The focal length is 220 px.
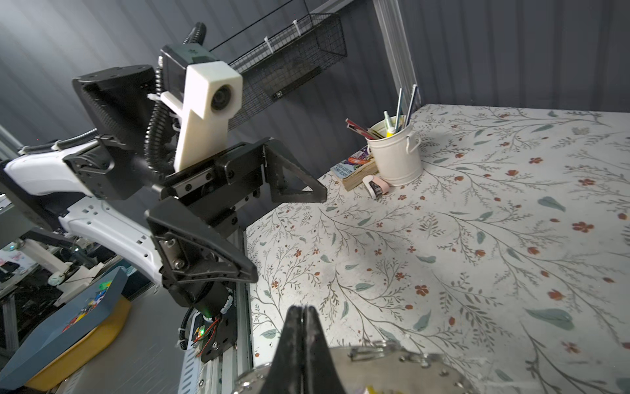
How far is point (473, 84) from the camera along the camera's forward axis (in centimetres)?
57.5

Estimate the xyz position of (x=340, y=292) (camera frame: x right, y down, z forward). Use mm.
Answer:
(61, 157, 367)

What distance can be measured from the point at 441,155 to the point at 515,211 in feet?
0.674

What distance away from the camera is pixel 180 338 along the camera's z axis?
46.3cm

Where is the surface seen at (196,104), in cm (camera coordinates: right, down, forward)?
(-7.1, -5.4, 14.7)

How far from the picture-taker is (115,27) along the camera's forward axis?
1.691ft

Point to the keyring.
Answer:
(392, 361)

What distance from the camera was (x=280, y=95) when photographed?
524 millimetres

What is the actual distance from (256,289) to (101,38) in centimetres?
64.8

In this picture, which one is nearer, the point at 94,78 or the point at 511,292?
the point at 94,78

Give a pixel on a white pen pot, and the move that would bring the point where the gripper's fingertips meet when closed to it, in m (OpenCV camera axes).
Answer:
(395,160), offset (0.193, -0.111, 0.364)

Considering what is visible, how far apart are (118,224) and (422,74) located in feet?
2.871

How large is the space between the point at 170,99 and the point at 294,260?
1.276 feet

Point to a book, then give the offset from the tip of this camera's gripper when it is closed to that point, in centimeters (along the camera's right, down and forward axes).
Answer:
[354,166], offset (14.0, -11.3, 50.2)

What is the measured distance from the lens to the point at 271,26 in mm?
596

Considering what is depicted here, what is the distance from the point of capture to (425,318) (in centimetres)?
27.9

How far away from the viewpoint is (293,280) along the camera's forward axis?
43.8cm

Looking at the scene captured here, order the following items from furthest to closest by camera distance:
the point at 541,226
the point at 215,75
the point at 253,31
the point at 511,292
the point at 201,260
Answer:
the point at 253,31 → the point at 541,226 → the point at 511,292 → the point at 201,260 → the point at 215,75

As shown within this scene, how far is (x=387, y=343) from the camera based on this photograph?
277 mm

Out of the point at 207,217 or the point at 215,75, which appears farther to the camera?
the point at 207,217
